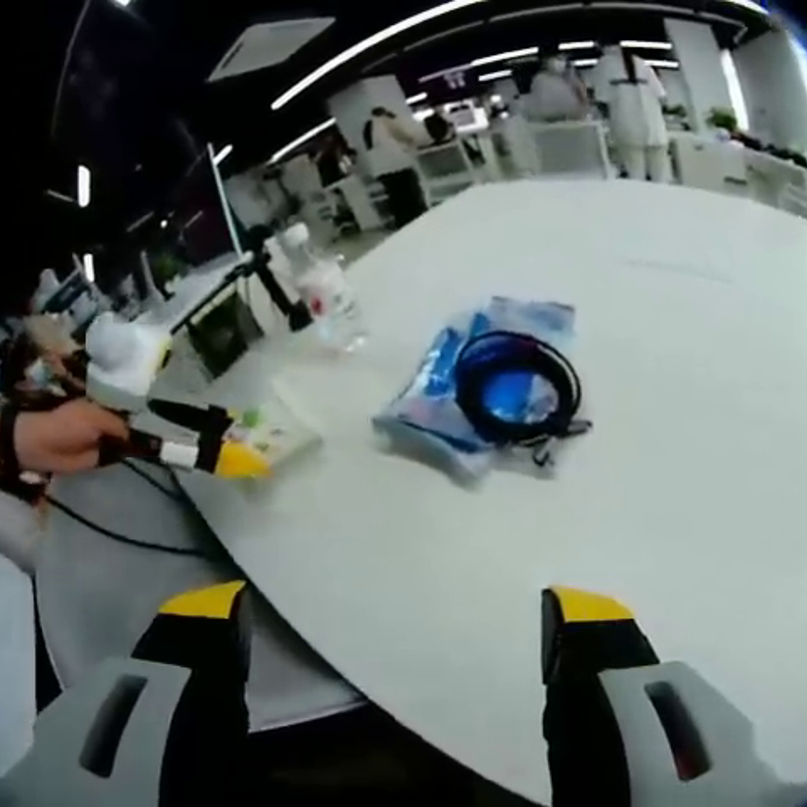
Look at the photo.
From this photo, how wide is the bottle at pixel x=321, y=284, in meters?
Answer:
0.058
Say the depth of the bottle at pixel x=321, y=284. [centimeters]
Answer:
39.6
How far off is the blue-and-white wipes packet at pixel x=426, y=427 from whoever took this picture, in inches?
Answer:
11.0
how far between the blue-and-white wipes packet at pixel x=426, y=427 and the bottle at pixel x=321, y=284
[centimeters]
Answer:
23.1
